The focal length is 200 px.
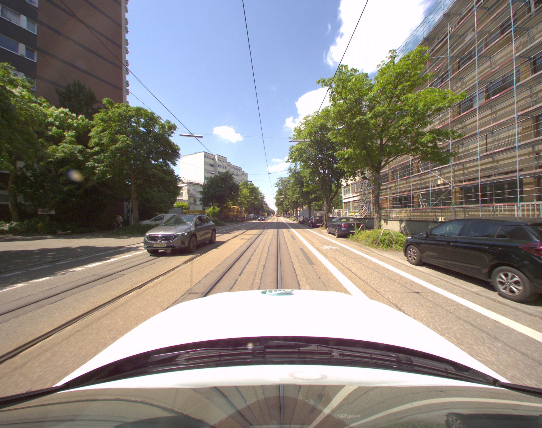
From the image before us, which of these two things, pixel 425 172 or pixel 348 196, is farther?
pixel 348 196

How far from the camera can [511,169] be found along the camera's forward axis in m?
15.5

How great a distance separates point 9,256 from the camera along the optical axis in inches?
317

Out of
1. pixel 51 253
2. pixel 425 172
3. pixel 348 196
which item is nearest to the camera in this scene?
pixel 51 253

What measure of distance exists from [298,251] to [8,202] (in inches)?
1071

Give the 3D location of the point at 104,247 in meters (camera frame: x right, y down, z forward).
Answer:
(-8.91, 1.81, 10.62)

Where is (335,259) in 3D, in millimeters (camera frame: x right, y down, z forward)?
(2057, 1562, 6876)

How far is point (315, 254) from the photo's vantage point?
25.4 ft

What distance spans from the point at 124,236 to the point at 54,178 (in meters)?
7.29

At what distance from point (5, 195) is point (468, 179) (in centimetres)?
4275

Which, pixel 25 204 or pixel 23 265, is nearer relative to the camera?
pixel 23 265

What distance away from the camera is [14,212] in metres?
16.5

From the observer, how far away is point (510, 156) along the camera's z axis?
15.6 m

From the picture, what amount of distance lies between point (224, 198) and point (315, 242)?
1332 inches

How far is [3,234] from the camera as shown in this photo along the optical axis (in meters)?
15.6

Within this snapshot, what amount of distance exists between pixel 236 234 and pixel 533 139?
2086 cm

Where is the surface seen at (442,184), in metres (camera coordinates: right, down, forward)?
(18.17, -3.02, 22.03)

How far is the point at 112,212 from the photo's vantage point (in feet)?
83.3

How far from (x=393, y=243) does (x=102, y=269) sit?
1048cm

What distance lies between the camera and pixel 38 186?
594 inches

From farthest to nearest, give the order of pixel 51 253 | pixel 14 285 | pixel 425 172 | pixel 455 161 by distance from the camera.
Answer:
pixel 425 172
pixel 455 161
pixel 51 253
pixel 14 285

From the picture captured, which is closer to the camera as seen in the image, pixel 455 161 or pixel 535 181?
pixel 535 181

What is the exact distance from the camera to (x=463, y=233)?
4.66m
